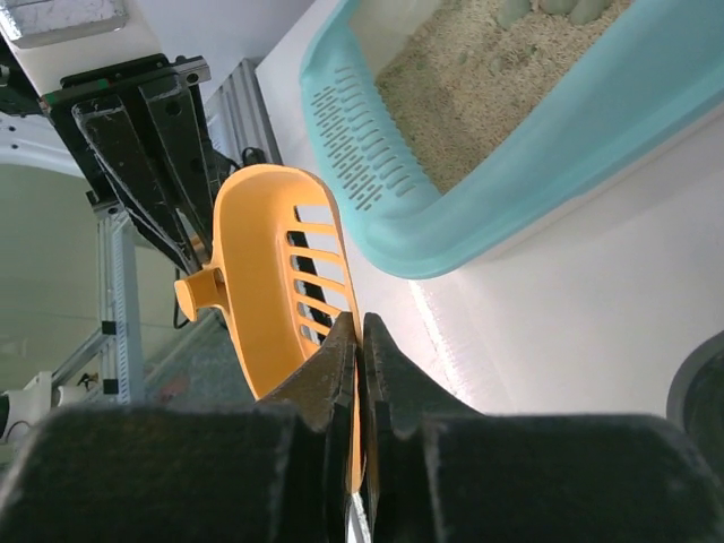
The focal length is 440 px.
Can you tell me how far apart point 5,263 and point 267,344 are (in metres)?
1.278

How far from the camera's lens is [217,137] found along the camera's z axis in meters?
0.775

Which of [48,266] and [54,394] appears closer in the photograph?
[54,394]

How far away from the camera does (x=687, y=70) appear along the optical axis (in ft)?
0.823

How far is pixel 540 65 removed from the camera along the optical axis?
0.405 metres

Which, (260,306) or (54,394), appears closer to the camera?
(260,306)

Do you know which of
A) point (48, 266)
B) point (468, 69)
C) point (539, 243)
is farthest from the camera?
point (48, 266)

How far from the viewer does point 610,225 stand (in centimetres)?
35.6

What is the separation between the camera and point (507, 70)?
426 mm

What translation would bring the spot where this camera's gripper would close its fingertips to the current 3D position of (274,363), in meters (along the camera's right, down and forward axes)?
(-0.039, 0.025, 0.050)

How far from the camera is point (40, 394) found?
103.3 cm

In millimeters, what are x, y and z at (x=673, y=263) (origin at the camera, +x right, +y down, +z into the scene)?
(228, -6, 324)

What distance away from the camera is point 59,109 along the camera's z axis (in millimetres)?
201

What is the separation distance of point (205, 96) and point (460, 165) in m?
0.588

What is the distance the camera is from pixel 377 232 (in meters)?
0.362

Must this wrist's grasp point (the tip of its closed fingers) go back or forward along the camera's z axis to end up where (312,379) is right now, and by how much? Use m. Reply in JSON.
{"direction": "back", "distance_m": 0.060}

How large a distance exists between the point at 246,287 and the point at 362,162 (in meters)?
0.233

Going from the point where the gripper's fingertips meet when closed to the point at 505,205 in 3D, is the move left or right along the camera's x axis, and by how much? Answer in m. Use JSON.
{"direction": "right", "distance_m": 0.098}

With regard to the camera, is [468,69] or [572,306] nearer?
[572,306]

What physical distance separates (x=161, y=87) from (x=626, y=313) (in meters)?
0.346

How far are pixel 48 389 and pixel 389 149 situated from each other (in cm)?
109.3

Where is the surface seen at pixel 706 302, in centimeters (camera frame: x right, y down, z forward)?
(24.0, 2.2, 30.8)

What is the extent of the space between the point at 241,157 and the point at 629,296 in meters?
0.585

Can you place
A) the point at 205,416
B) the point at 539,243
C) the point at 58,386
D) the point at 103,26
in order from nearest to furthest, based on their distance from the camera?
the point at 205,416 < the point at 103,26 < the point at 539,243 < the point at 58,386

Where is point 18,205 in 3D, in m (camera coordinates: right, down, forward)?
(-0.818, -0.155, 1.031)

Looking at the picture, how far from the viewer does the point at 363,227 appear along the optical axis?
37.7 cm

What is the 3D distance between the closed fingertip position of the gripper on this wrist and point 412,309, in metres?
0.314
